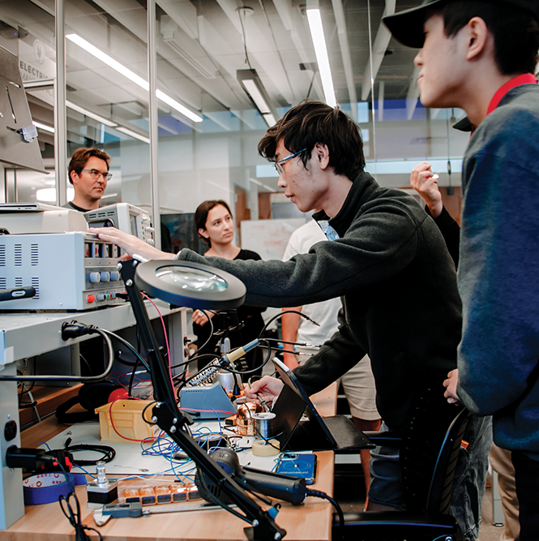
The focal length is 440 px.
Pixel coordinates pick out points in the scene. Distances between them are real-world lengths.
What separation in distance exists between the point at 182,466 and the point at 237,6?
4.26 metres

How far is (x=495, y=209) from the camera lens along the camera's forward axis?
1.98ft

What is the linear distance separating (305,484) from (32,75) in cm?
388

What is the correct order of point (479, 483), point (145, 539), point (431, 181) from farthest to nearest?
point (431, 181), point (479, 483), point (145, 539)

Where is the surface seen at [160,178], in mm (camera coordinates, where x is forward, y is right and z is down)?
(4375, -1071, -911)

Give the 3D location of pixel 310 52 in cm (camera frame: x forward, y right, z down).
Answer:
(426, 39, -209)

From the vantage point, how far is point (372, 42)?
4141 mm

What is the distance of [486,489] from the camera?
2498mm

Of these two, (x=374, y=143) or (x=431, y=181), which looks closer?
(x=431, y=181)

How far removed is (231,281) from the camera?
565 mm

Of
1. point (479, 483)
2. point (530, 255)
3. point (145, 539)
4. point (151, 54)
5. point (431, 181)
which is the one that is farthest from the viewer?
point (151, 54)

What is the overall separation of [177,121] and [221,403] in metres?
3.83

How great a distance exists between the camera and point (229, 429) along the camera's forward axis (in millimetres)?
1230

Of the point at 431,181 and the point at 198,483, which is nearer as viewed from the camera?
the point at 198,483

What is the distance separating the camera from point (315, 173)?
1254 mm

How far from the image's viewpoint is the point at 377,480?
1265 millimetres

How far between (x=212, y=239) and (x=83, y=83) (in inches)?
102

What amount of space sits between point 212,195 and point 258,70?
1.34 m

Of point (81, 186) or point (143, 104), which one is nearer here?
point (81, 186)

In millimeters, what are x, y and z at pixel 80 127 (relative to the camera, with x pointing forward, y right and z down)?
(4051, -1724, -1303)

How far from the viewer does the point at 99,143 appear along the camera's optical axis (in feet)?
13.9

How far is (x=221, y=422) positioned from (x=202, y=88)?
13.4 ft

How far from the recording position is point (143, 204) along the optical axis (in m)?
4.18
